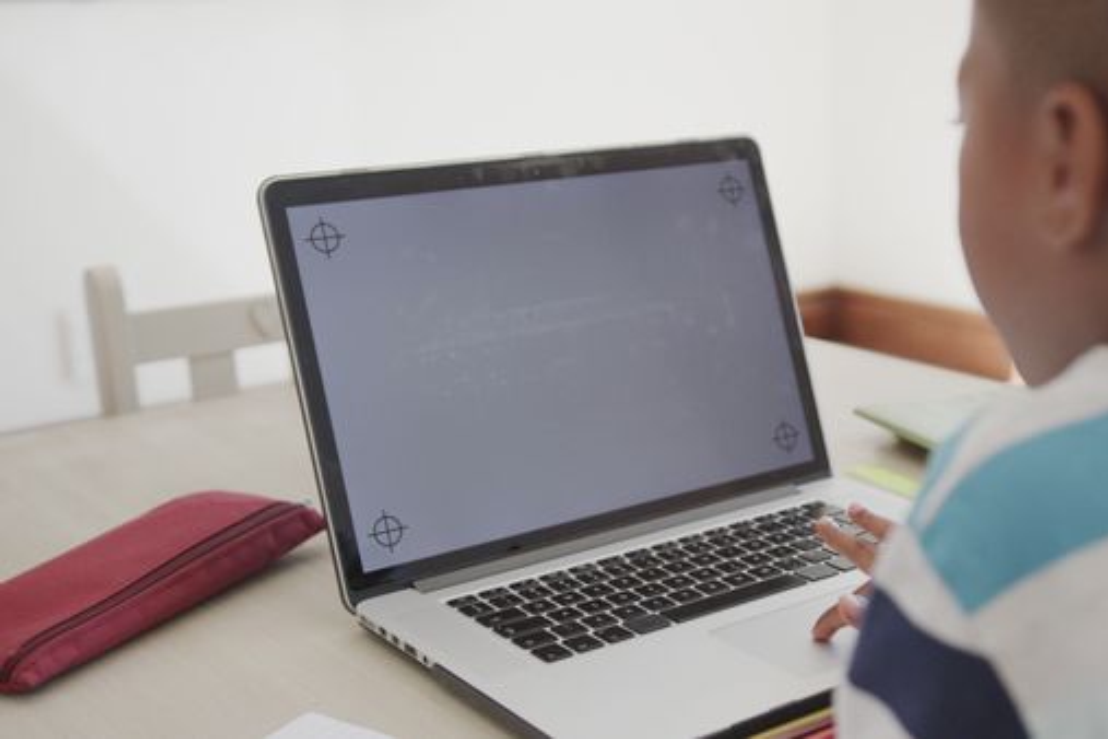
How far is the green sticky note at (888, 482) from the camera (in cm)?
113.0
